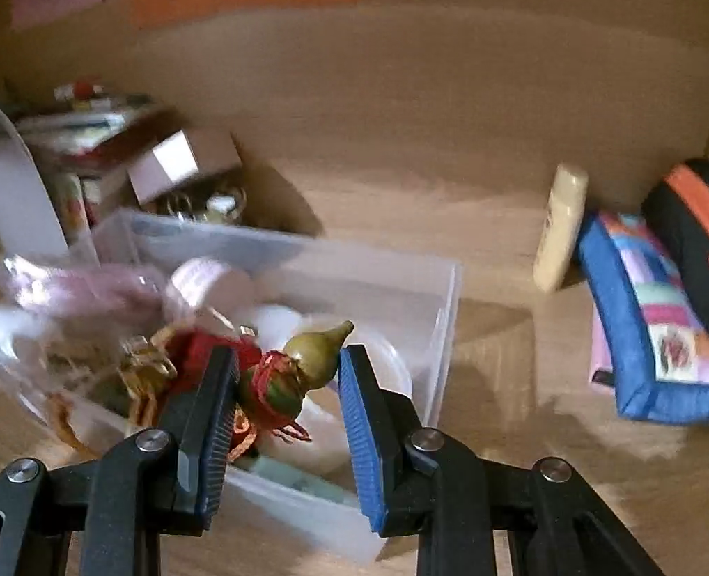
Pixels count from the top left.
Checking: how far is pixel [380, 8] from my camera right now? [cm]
The z-distance from the camera to pixel [380, 8] is 27 cm.

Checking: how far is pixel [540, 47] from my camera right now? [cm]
The z-distance from the camera to pixel [540, 47] is 27 cm.

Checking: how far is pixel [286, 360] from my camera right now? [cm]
The z-distance from the camera to pixel [286, 360] is 12 cm.

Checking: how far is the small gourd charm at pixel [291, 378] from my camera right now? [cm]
The z-distance from the camera to the small gourd charm at pixel [291, 378] is 11 cm.

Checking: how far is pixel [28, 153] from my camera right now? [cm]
The z-distance from the camera to pixel [28, 153] is 25 cm.

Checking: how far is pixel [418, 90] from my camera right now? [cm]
The z-distance from the camera to pixel [418, 90] is 31 cm.

